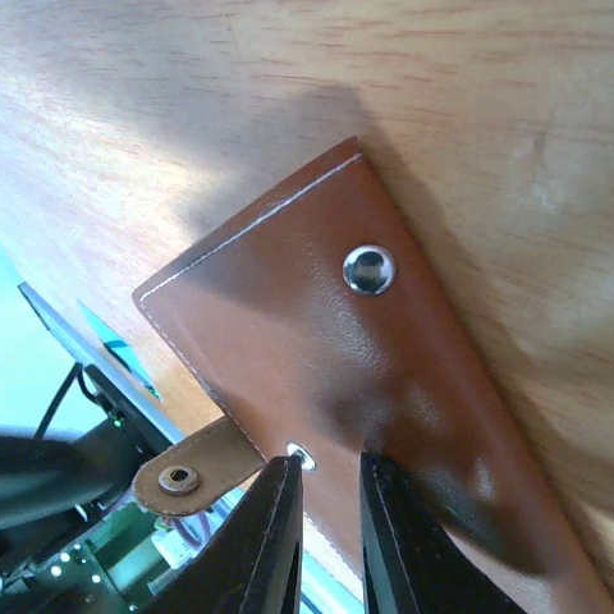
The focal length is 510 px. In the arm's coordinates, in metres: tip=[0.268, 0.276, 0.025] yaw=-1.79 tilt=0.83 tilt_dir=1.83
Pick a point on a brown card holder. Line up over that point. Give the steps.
Brown card holder: pixel (320, 365)
Spot straight below the gripper: (353, 460)
Offset right in the image ≈ -0.009 m
Offset up in the image ≈ 0.022 m
Image right, in the arm's axes = (cos(yaw), sin(yaw)) = (cos(-1.79), sin(-1.79)) = (-0.217, -0.976)
Image up, in the arm's axes = (-sin(yaw), cos(yaw)) = (0.976, -0.217)
Move = offset right × image right + offset up × image up = -0.009 × (-0.217, -0.976) + 0.022 × (0.976, -0.217) = (0.023, 0.004) m
New position = tip + move = (0.268, 0.276) + (0.023, 0.004) = (0.291, 0.280) m
Distance to move = √(0.023² + 0.004²) = 0.023 m
Lined up before the move (within 0.02 m)? 0.023 ≥ 0.02, so no
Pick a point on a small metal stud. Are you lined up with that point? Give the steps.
Small metal stud: pixel (367, 265)
Spot straight below the gripper: (353, 460)
Offset right in the image ≈ -0.003 m
Offset up in the image ≈ 0.045 m
Image right, in the arm's axes = (cos(yaw), sin(yaw)) = (cos(-1.79), sin(-1.79)) = (-0.217, -0.976)
Image up, in the arm's axes = (-sin(yaw), cos(yaw)) = (0.976, -0.217)
Move = offset right × image right + offset up × image up = -0.003 × (-0.217, -0.976) + 0.045 × (0.976, -0.217) = (0.045, -0.007) m
New position = tip + move = (0.268, 0.276) + (0.045, -0.007) = (0.313, 0.269) m
Distance to move = √(0.045² + (-0.007)²) = 0.046 m
Lined up (within 0.02 m)? 0.046 ≥ 0.02, so no
